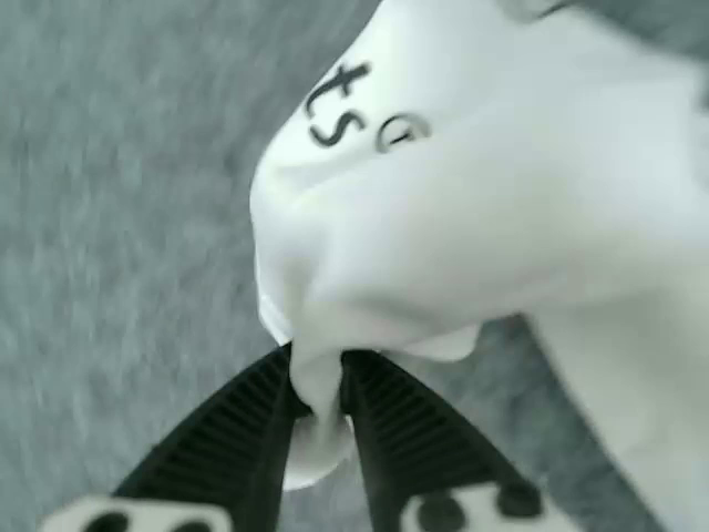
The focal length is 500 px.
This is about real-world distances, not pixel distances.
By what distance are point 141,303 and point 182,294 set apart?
1.7 centimetres

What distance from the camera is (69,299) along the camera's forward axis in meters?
0.19

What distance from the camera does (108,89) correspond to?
0.18m

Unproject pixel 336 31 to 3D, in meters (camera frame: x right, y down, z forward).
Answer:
(-0.006, -0.080, 0.171)

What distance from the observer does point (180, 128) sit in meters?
0.18

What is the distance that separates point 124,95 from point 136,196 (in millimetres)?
37

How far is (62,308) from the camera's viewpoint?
0.19 meters

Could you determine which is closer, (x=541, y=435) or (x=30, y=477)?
(x=541, y=435)

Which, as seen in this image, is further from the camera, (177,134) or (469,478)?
(177,134)

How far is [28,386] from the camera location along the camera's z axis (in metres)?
0.19

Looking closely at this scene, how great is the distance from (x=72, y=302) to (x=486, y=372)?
6.04 inches

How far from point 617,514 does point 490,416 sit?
0.163 feet

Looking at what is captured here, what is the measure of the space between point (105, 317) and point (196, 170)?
65 millimetres

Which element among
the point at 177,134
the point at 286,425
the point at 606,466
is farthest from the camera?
the point at 177,134

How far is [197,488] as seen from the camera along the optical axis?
0.08 m

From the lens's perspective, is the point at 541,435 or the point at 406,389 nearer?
the point at 406,389

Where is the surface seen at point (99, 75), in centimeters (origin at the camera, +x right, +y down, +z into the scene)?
(-9.4, -7.1, 18.5)

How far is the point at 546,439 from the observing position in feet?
0.54

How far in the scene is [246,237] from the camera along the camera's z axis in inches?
6.99

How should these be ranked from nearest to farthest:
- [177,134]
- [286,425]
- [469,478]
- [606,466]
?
[469,478]
[286,425]
[606,466]
[177,134]

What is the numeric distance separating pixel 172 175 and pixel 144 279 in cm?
3.9

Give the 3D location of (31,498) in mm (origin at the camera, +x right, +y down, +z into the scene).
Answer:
(-126, 91, 196)

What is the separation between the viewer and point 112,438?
18.9 cm
